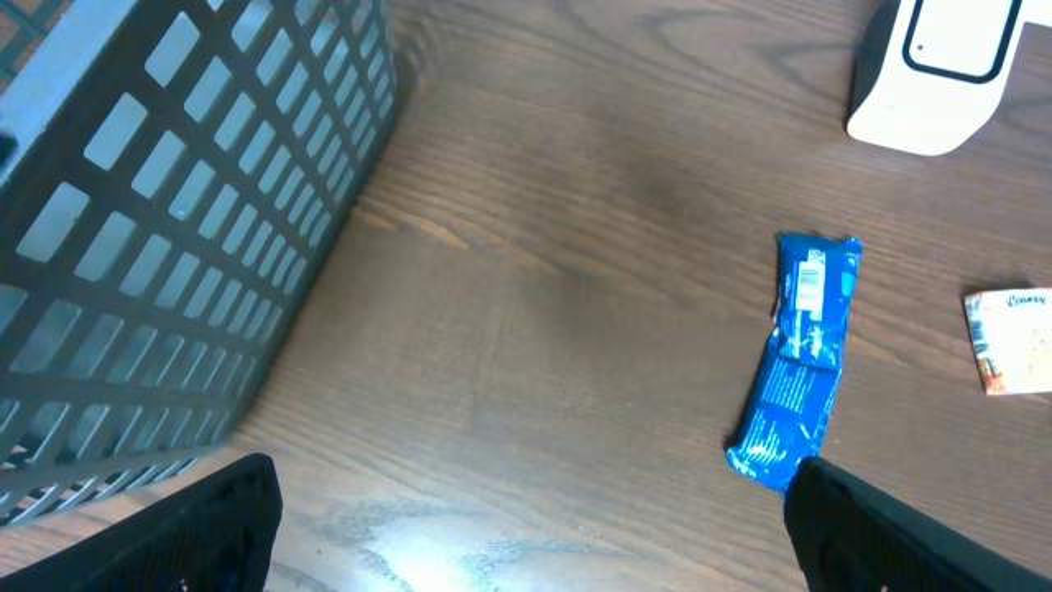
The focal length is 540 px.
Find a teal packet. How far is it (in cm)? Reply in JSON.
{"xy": [801, 364], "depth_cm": 37.6}
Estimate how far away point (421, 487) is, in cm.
37.6
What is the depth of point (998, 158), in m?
0.445
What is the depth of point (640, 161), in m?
0.445
